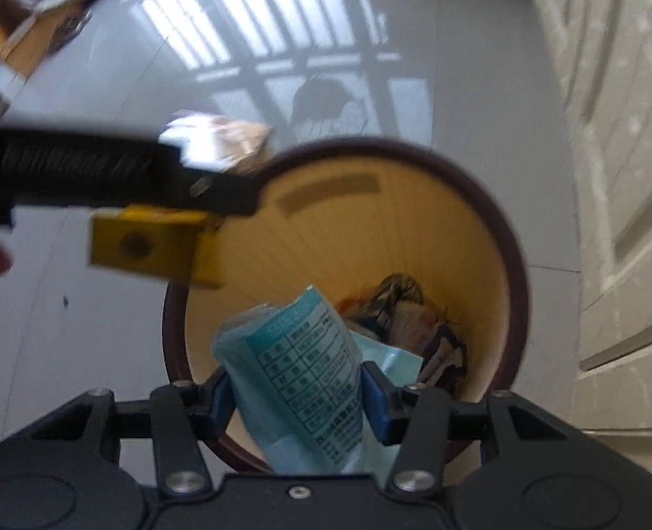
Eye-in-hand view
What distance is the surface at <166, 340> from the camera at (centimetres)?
About 24.8 cm.

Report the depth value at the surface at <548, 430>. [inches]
About 2.8 in.

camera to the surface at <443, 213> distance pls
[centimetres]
About 30.4 cm.

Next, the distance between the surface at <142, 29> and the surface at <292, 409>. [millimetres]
About 1446 mm.

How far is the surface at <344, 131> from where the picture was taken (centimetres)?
About 62.8 cm.

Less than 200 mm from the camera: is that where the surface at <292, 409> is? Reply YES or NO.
YES.

